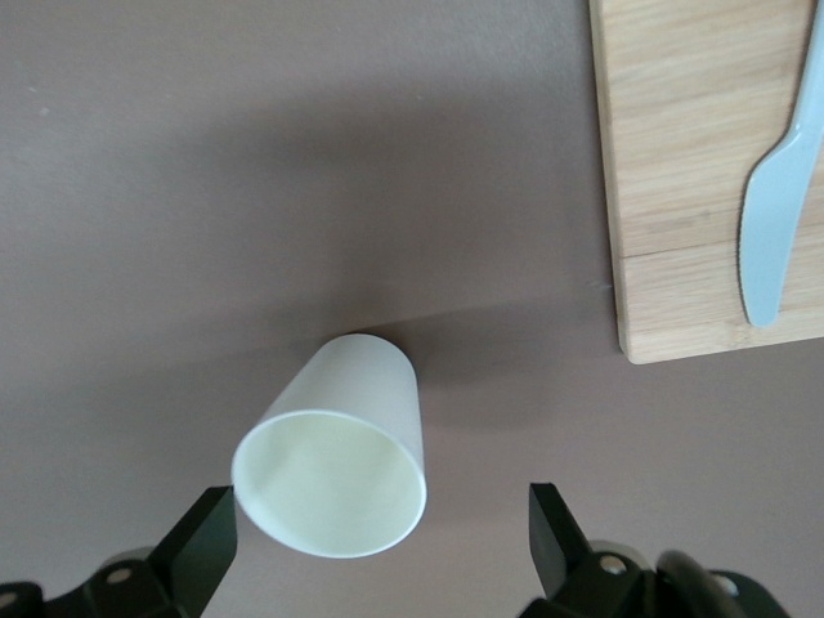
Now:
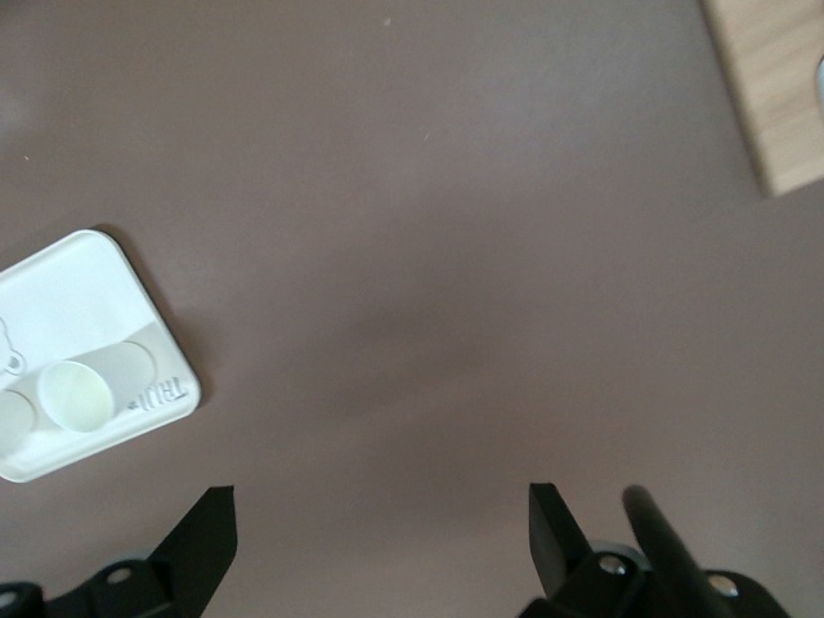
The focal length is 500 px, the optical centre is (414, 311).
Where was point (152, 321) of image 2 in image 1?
out of view
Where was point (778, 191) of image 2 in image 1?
[632, 361]
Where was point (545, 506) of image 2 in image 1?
on the gripper
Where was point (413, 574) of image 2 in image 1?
out of view
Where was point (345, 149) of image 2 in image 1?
out of view
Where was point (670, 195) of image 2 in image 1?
[466, 318]
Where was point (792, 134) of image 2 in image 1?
[677, 277]
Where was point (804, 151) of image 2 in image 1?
[687, 309]
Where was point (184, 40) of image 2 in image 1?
out of view
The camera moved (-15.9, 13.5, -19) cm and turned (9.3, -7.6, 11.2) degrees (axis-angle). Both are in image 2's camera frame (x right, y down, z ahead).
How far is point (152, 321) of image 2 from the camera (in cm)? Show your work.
Match in image 1: out of view, so can't triangulate
Depth by eye ≈ 52.3 cm
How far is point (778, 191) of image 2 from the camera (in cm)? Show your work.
Match in image 1: (632, 361)
Lens distortion: small
Without the rotation = (632, 361) rotated by (-9.3, 7.6, -11.2) degrees = (737, 396)
Disparity in y = 396 - 191 = 205 px
Pixels from centre = 396 - 311 = 85 px
Depth = (focal length · move down - pixels from centre · move ahead) / disparity = (500 · 13.5 - 85 · (-19)) / 205 = (6750 - (-1615)) / 205 = 8365 / 205 = 40.8 cm
